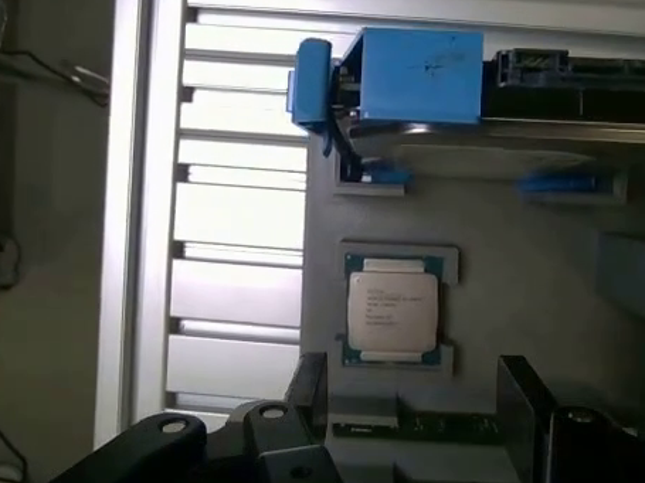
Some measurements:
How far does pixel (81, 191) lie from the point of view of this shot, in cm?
About 114.6 cm from the camera.
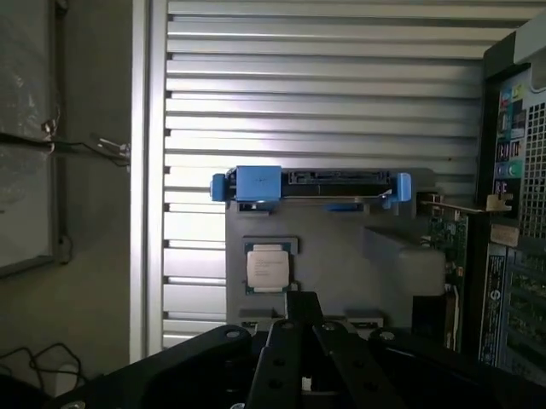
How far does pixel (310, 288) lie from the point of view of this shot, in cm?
About 35.1 cm from the camera.
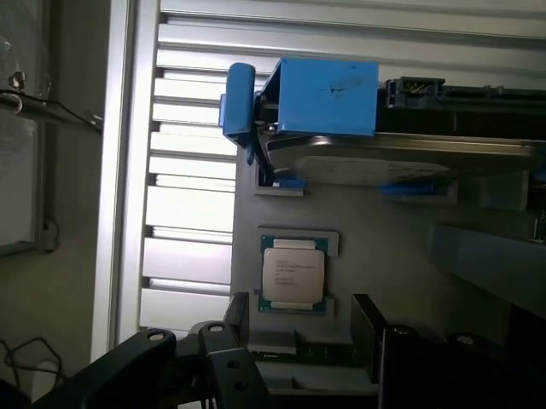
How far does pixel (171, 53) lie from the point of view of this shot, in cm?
About 24.9 cm from the camera.
